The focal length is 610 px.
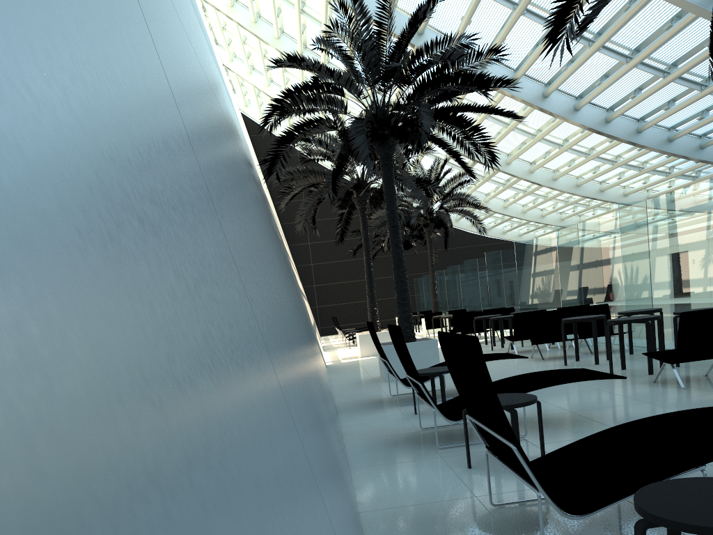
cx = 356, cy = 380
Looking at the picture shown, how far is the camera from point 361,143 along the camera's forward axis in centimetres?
953

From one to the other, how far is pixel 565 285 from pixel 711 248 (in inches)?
180

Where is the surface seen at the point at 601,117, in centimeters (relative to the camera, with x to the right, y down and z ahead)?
(685, -734, 1695)

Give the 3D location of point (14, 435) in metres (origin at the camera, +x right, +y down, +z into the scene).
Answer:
(-0.19, 0.03, 0.33)

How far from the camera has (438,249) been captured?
35.7 m

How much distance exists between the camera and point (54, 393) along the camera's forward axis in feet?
1.29

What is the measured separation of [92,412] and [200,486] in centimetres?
22

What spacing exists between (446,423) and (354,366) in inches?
313

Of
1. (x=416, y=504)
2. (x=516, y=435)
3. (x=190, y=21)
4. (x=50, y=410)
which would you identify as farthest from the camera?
(x=190, y=21)

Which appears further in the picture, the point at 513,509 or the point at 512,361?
the point at 512,361

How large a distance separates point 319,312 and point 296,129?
2517 centimetres

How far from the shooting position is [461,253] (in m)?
35.8

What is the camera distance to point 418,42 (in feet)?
53.8

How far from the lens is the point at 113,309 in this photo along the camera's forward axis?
0.57 m

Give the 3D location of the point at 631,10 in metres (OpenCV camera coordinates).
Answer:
(5.48, -7.36, 12.07)

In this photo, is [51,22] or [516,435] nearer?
[51,22]

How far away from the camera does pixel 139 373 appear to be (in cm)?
58

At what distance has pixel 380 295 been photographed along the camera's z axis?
117 feet

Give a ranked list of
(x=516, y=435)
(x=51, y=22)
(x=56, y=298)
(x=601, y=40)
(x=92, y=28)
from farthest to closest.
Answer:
(x=601, y=40)
(x=516, y=435)
(x=92, y=28)
(x=51, y=22)
(x=56, y=298)

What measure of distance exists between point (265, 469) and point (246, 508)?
254 mm

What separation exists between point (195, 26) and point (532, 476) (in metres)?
6.04

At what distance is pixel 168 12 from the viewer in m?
2.88

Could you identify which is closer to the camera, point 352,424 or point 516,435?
point 516,435
